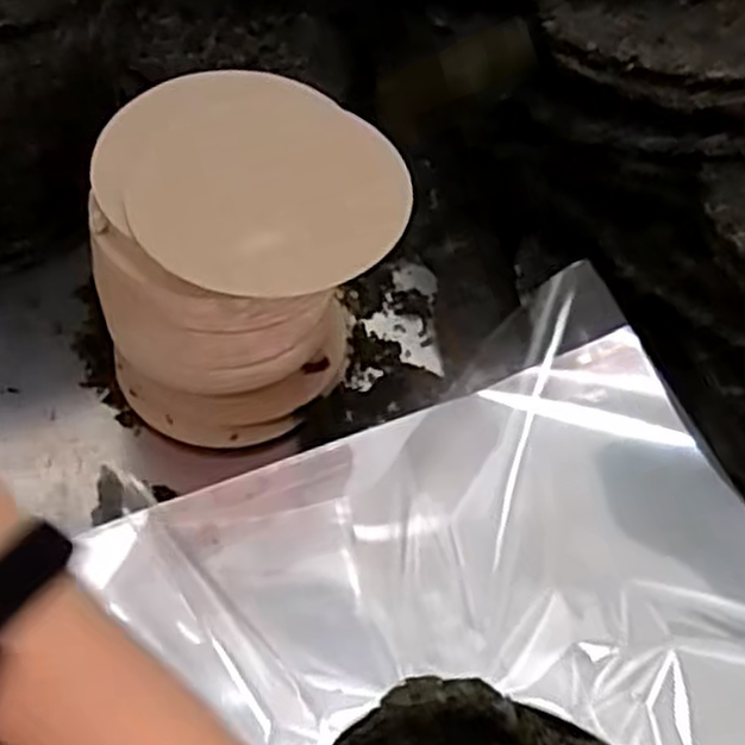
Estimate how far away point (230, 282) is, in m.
0.43
